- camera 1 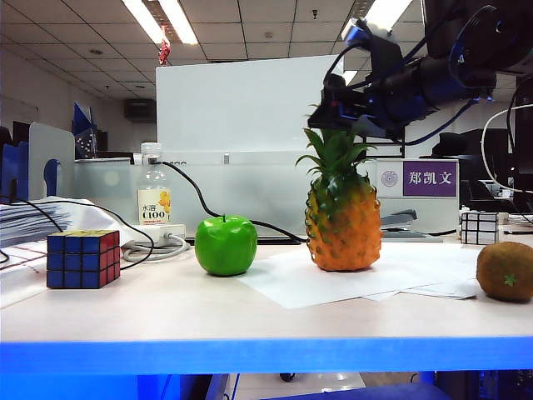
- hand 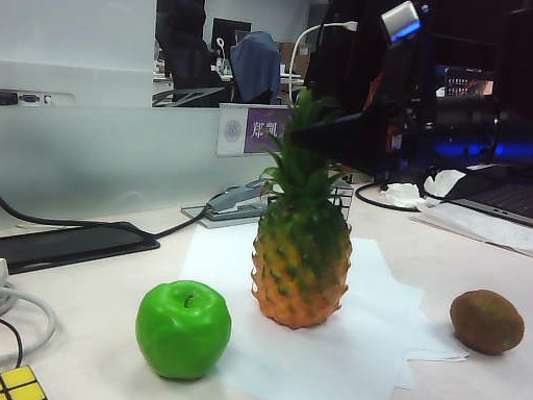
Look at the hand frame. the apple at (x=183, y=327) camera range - 36 cm
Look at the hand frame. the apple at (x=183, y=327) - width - 8 cm
